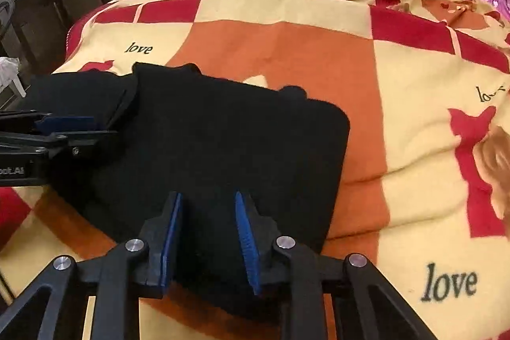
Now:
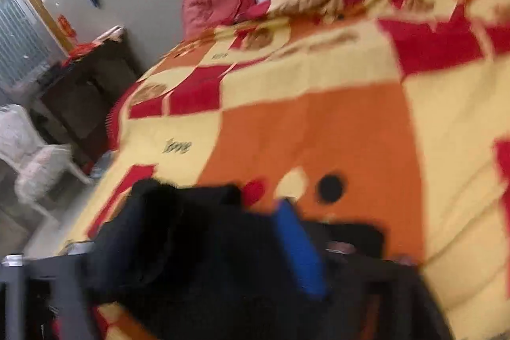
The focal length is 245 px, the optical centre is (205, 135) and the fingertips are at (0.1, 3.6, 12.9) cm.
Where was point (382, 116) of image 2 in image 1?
[348, 57]
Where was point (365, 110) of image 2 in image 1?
[334, 49]
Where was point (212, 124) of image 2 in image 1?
[180, 33]
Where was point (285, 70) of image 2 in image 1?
[266, 1]
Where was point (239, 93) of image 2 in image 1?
[215, 11]
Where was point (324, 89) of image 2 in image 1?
[298, 24]
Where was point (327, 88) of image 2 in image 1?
[301, 24]
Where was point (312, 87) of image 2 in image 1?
[287, 20]
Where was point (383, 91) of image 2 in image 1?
[354, 41]
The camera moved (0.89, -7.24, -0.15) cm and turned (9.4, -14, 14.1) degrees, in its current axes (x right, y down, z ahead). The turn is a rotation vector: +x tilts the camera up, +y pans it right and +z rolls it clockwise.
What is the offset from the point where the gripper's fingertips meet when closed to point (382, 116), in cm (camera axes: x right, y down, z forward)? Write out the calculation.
Match in image 1: (348, 57)
Lens distortion: too large to triangulate
Estimated depth ≈ 19.8 cm
Right of the camera ≈ 17.6 cm
Down from the camera ≈ -1.9 cm
Offset = (right, down, depth) - fingertips = (17.6, -1.9, 19.8) - (0.1, 3.6, 12.9) = (17.5, -5.5, 6.9) cm
Would the fingertips close on that exact spot? no
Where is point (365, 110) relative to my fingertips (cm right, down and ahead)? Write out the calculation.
Match in image 1: (334, 49)
Lens distortion: too large to triangulate
Estimated depth ≈ 21.2 cm
Right of the camera ≈ 16.4 cm
Down from the camera ≈ -2.5 cm
Offset = (right, down, depth) - fingertips = (16.4, -2.5, 21.2) - (0.1, 3.6, 12.9) = (16.3, -6.1, 8.3) cm
Would the fingertips close on that exact spot? no
